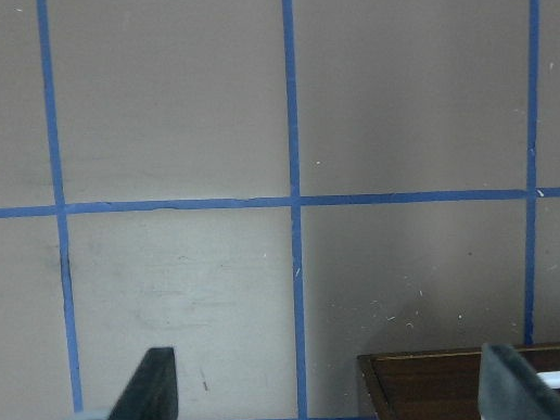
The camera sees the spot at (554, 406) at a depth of 106 mm.
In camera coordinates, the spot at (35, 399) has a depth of 539 mm.
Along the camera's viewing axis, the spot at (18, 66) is 513 mm out.
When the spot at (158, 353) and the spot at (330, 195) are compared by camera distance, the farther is the spot at (330, 195).
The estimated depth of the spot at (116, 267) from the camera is 526 mm.
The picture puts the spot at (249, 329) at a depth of 528 mm.
